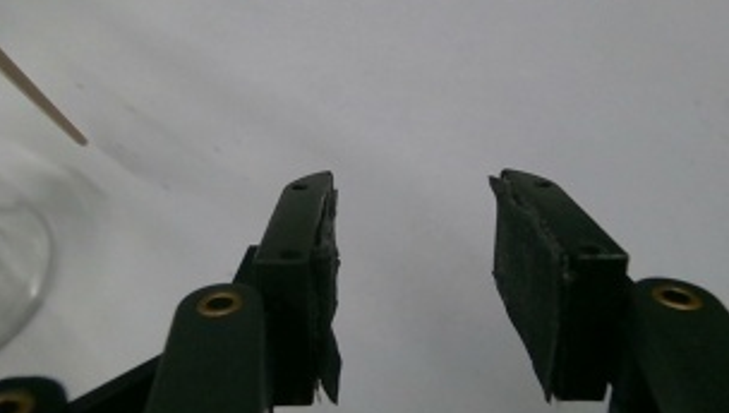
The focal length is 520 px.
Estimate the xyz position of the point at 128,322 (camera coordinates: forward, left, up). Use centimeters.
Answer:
(19.4, 8.6, -4.2)

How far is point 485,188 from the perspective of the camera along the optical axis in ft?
0.700

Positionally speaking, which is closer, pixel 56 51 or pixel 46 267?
pixel 46 267

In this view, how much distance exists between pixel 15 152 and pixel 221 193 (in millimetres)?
104

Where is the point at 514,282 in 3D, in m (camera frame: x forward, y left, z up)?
(0.092, -0.026, -0.013)

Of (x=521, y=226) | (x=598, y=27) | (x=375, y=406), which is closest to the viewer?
(x=521, y=226)

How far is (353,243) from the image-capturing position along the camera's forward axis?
20.5 centimetres

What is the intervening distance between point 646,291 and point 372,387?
0.396 ft

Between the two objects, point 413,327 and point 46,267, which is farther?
point 46,267

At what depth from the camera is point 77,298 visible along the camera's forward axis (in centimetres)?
20.0

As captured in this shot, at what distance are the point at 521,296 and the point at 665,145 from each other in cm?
17.1

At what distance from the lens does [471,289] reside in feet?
0.628

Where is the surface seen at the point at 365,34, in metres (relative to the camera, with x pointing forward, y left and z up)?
(0.267, -0.001, 0.089)

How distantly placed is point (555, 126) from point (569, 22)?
0.238 feet

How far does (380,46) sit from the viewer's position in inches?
10.32

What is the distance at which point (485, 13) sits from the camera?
0.888 feet

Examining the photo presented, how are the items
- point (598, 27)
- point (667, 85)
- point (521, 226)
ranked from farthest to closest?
1. point (598, 27)
2. point (667, 85)
3. point (521, 226)

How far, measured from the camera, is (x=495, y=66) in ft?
0.820

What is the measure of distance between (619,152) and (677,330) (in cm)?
17.5

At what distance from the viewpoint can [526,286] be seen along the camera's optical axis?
0.087m

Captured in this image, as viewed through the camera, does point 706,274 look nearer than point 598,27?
Yes

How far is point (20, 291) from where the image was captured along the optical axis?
0.202 metres

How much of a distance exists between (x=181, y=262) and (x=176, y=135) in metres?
0.066
